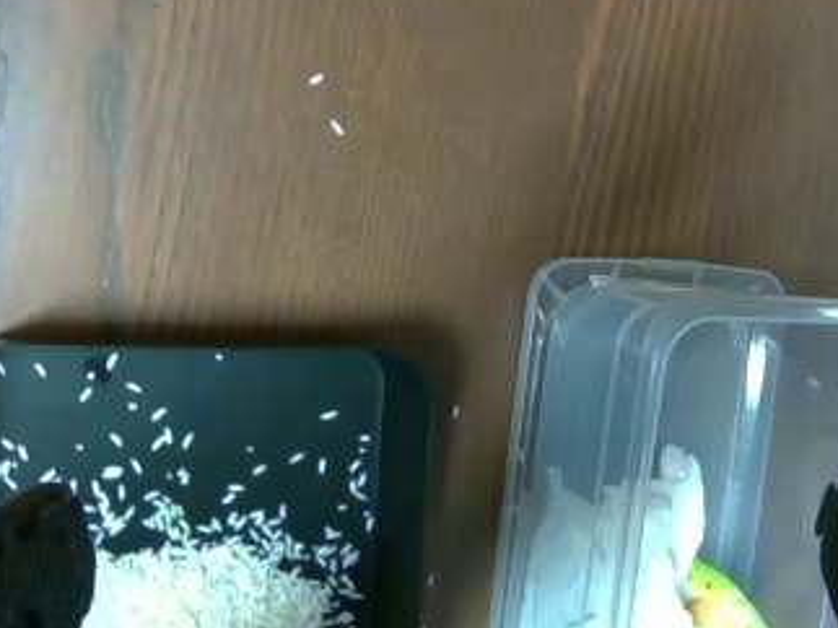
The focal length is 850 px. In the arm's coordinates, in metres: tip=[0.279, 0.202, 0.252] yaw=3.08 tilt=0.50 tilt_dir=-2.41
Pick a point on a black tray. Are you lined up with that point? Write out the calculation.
Black tray: pixel (245, 395)
Where the gripper would land: (215, 242)
Offset right in the image ≈ 0.010 m
Offset up in the image ≈ -0.064 m
Image right, in the arm's axes = (cos(yaw), sin(yaw)) = (cos(3.08), sin(3.08)) = (-0.998, 0.062)
Image up, in the arm's axes = (-sin(yaw), cos(yaw)) = (-0.062, -0.998)
Move = offset right × image right + offset up × image up = 0.010 × (-0.998, 0.062) + (-0.064) × (-0.062, -0.998) = (-0.006, 0.064) m
New position = tip + move = (0.279, 0.202) + (-0.006, 0.064) = (0.273, 0.266) m
Length of the move = √((-0.006)² + 0.064²) = 0.064 m
Lined up (within 0.02 m)? 0.064 ≥ 0.02, so no
